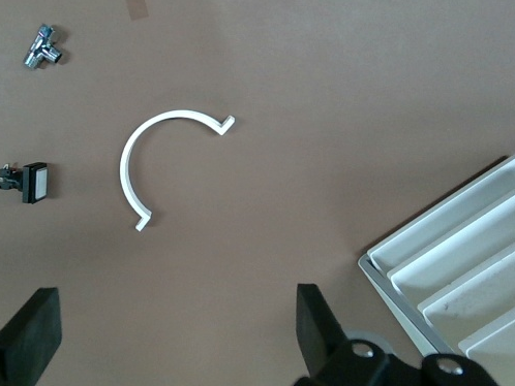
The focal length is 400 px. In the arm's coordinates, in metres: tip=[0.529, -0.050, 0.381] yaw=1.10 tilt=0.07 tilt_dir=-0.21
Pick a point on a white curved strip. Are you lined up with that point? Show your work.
White curved strip: at (189, 115)
Going straight down, the gripper lands at: (193, 144)
Offset right in the image ≈ -0.003 m
Offset up in the image ≈ 0.042 m
Image right, in the arm's axes = (cos(yaw), sin(yaw)) = (cos(1.10), sin(1.10)) = (0.454, 0.891)
Image up, in the arm's axes = (-sin(yaw), cos(yaw)) = (-0.891, 0.454)
Move = offset right × image right + offset up × image up = -0.003 × (0.454, 0.891) + 0.042 × (-0.891, 0.454) = (-0.039, 0.016) m
Goal = tip + move = (0.529, -0.050) + (-0.039, 0.016) = (0.490, -0.034) m
Length of the move = √((-0.039)² + 0.016²) = 0.042 m
Lined up (within 0.02 m)? 0.042 ≥ 0.02, so no
